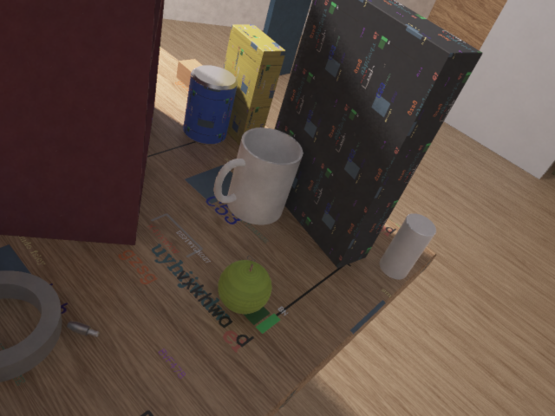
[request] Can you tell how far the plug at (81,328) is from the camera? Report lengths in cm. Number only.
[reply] 44.8
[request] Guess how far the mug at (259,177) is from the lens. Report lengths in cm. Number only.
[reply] 58.7
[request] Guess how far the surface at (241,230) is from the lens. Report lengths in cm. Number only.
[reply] 62.5
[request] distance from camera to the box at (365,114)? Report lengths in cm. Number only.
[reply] 51.9
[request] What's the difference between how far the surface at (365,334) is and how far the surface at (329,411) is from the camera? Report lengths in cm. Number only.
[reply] 24.8
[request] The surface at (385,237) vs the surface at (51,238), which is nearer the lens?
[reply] surface at (51,238)
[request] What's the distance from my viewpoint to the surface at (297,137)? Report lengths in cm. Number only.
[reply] 62.8
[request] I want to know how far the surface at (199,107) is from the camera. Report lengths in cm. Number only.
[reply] 70.7
